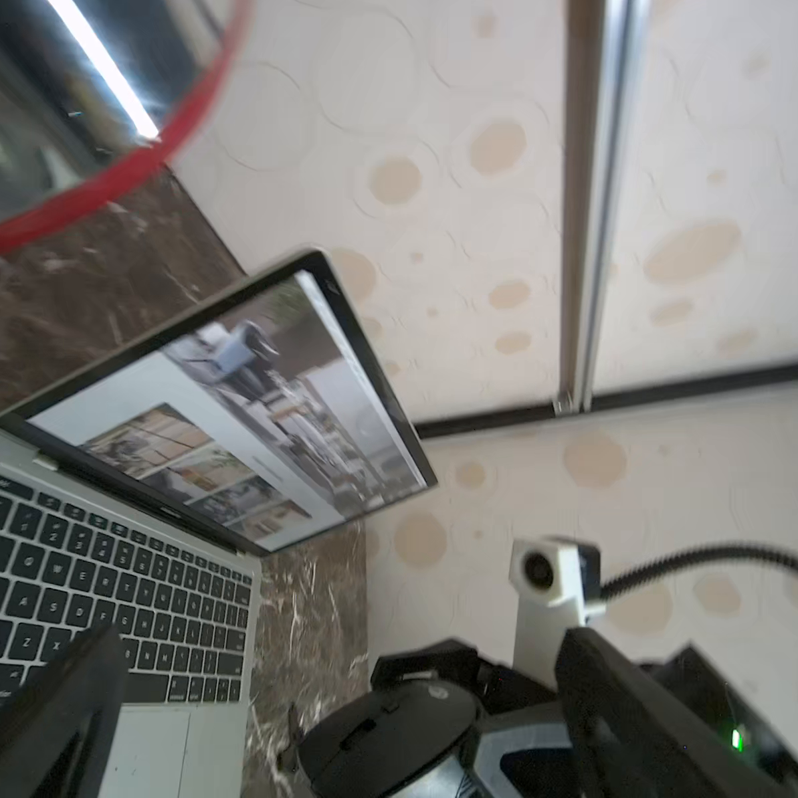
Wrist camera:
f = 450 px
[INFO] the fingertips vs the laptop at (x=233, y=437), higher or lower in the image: lower
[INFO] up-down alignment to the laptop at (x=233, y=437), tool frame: down by 7.3 cm
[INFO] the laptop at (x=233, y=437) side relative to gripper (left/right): left
